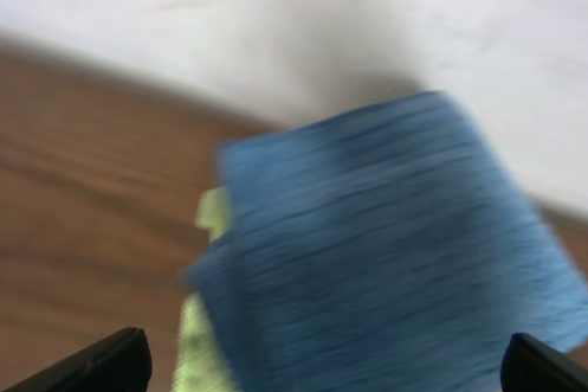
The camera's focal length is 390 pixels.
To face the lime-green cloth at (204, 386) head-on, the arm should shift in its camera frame down.
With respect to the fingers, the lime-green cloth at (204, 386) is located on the left.
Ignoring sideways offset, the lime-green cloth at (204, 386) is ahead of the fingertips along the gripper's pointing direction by 6.3 centimetres.
